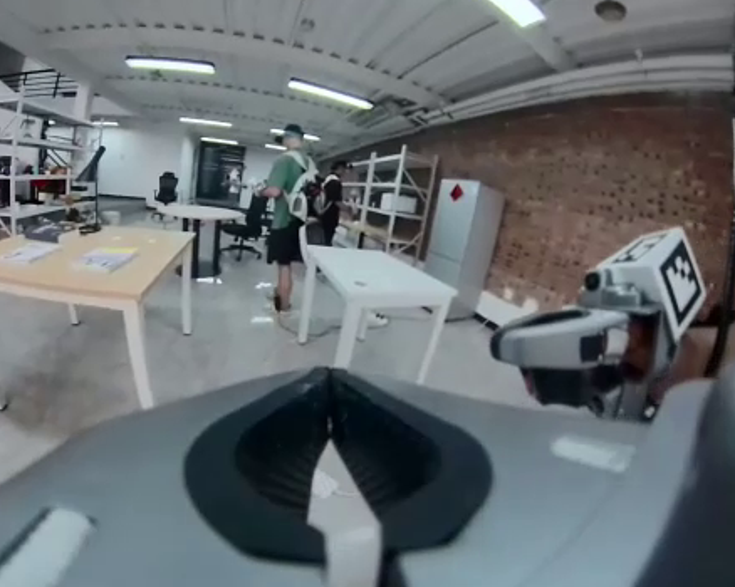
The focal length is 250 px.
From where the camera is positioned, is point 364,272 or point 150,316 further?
point 150,316

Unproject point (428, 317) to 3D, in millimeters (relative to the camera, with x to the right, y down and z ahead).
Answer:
(656, 267, 2765)

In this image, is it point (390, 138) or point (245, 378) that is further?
point (390, 138)

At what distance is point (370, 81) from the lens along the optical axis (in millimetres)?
2530

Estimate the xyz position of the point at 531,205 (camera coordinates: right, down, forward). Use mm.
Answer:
(1695, -822, 2319)

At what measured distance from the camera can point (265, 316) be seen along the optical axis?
206.7 centimetres

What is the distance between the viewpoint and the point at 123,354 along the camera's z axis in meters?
1.140

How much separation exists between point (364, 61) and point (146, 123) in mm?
5523

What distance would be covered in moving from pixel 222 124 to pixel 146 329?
519.0 centimetres

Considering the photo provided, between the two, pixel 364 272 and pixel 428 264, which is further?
pixel 428 264

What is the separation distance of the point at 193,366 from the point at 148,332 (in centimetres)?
50.3

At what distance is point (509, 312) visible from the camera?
2.596m

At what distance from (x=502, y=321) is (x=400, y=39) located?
310.8 centimetres

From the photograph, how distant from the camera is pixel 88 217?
7.509ft

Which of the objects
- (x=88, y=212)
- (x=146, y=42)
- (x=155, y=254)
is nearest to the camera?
(x=155, y=254)

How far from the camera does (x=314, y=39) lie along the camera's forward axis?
183.5cm

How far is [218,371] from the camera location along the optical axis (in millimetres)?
1351

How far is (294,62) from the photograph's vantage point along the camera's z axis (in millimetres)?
2084

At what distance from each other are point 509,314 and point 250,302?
8.511 ft

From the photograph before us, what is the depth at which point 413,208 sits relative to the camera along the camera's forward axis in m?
3.659

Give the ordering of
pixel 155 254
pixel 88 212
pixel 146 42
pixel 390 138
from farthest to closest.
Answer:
1. pixel 390 138
2. pixel 88 212
3. pixel 146 42
4. pixel 155 254

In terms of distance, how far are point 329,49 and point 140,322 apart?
321.0cm

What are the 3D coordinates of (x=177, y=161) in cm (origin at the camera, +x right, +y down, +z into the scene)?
(-451.6, -304.4, 443.7)
